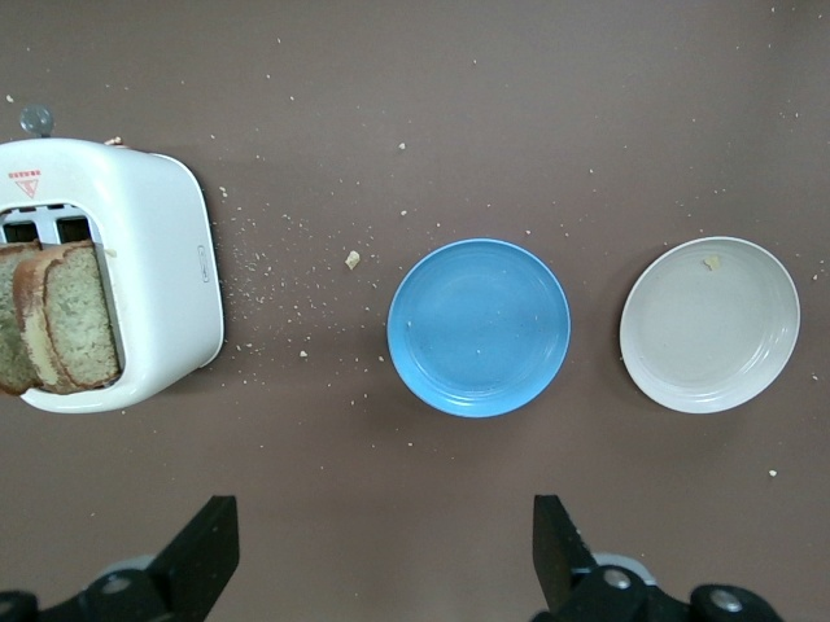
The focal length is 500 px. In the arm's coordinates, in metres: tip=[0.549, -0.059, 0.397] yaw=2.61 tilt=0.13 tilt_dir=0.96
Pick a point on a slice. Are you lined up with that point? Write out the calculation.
Slice: at (65, 324)
Spot straight below the gripper: (413, 296)
Gap right in the image ≈ -0.241 m
Gap up in the image ≈ 0.021 m, ignoring height (the point only appears below the landing spot because of the viewpoint)
Image right, in the arm's axes = (cos(yaw), sin(yaw)) = (cos(2.61), sin(2.61)) = (-0.862, 0.507)
Image up, in the arm's axes = (-sin(yaw), cos(yaw)) = (-0.507, -0.862)
Move = gap right · image right + gap up · image up = -0.241 · (-0.862, 0.507) + 0.021 · (-0.507, -0.862) = (0.197, -0.140) m
New position = tip + move = (0.549, -0.059) + (0.197, -0.140) = (0.746, -0.199) m
Distance to move = √(0.197² + (-0.140)²) = 0.242 m
Lined up (within 0.02 m)? 0.242 ≥ 0.02, so no
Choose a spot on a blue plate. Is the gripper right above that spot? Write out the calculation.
Blue plate: at (480, 318)
Spot straight below the gripper: (413, 296)
Gap right in the image ≈ 0.073 m
Gap up in the image ≈ -0.026 m
Image right, in the arm's axes = (cos(yaw), sin(yaw)) = (cos(2.61), sin(2.61)) = (-0.862, 0.507)
Image up, in the arm's axes = (-sin(yaw), cos(yaw)) = (-0.507, -0.862)
Move = gap right · image right + gap up · image up = 0.073 · (-0.862, 0.507) + (-0.026) · (-0.507, -0.862) = (-0.050, 0.059) m
New position = tip + move = (0.549, -0.059) + (-0.050, 0.059) = (0.499, 0.000) m
Distance to move = √((-0.050)² + 0.059²) = 0.077 m
Lined up (within 0.02 m)? 0.077 ≥ 0.02, so no
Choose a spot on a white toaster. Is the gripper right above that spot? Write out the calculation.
White toaster: at (68, 191)
Spot straight below the gripper: (413, 296)
Gap right in the image ≈ -0.258 m
Gap up in the image ≈ 0.115 m
Image right, in the arm's axes = (cos(yaw), sin(yaw)) = (cos(2.61), sin(2.61)) = (-0.862, 0.507)
Image up, in the arm's axes = (-sin(yaw), cos(yaw)) = (-0.507, -0.862)
Move = gap right · image right + gap up · image up = -0.258 · (-0.862, 0.507) + 0.115 · (-0.507, -0.862) = (0.164, -0.230) m
New position = tip + move = (0.549, -0.059) + (0.164, -0.230) = (0.713, -0.289) m
Distance to move = √(0.164² + (-0.230)²) = 0.282 m
Lined up (within 0.02 m)? 0.282 ≥ 0.02, so no
